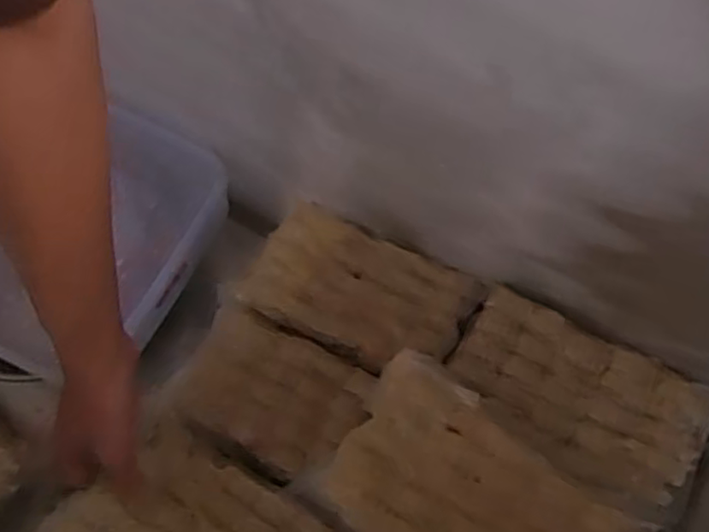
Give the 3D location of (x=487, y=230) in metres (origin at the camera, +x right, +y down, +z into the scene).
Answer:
(0.110, -0.029, 0.551)

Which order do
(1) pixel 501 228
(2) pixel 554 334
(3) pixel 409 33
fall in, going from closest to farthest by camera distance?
(3) pixel 409 33, (1) pixel 501 228, (2) pixel 554 334

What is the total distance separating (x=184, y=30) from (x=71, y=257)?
227 mm

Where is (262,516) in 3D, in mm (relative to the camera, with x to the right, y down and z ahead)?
(-75, 204, 545)

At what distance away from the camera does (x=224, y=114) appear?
0.629 metres

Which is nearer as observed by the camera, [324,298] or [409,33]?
[409,33]

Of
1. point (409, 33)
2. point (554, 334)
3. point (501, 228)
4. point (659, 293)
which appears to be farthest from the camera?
point (554, 334)

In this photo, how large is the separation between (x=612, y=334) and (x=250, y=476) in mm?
337

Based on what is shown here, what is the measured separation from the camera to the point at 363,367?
624 mm

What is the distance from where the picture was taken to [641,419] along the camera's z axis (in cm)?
55.7

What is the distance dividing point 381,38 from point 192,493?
385 mm

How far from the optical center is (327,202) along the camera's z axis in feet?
2.187

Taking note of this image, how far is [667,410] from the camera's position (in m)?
0.555

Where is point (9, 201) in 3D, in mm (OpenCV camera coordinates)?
(-182, -34, 352)

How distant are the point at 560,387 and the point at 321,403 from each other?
21.2 cm

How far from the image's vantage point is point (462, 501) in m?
0.486

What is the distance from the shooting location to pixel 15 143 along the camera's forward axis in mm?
333

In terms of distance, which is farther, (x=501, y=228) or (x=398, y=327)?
(x=398, y=327)

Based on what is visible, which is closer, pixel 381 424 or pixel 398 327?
pixel 381 424

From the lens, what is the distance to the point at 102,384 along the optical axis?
457 millimetres

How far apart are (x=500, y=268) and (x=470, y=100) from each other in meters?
0.230

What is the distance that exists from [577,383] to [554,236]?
5.99 inches

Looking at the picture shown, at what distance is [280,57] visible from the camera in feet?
1.647
